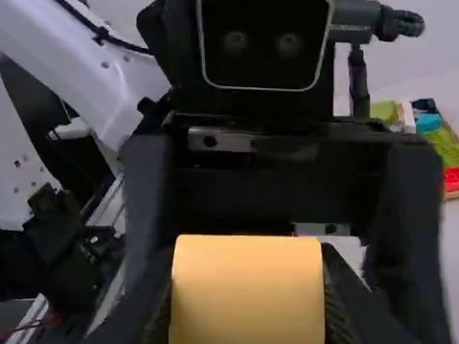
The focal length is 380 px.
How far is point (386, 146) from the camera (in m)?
0.15
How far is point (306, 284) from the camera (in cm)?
7.8
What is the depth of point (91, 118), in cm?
26.6
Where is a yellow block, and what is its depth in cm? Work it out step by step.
Position in the image: (248, 294)
Edges: (172, 295), (323, 295)
Apparent size = 323 - 172 = 151 px
Real size: about 3.1 cm
Distance = focal length * real size / apparent size = 380 * 3.1 / 151 = 7.8 cm
